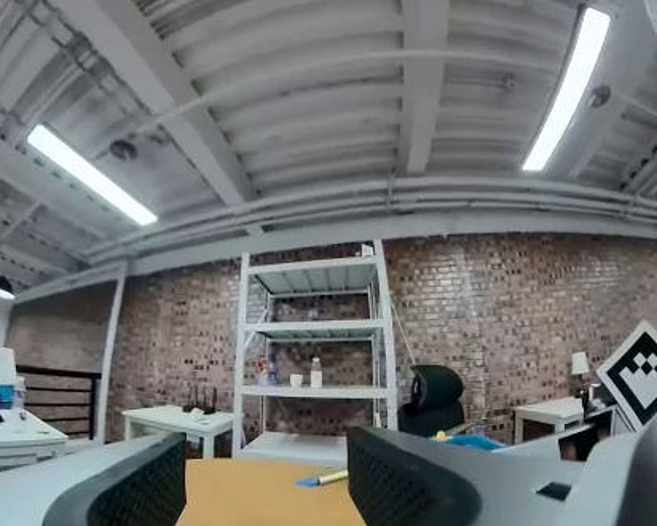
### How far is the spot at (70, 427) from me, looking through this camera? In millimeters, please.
about 1629 mm

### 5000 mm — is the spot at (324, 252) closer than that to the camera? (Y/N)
Y

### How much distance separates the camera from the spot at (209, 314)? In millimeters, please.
about 2369 mm

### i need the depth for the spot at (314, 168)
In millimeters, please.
about 2463 mm

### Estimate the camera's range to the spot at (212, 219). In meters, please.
about 2.452 m

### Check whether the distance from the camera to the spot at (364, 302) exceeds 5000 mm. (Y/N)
N

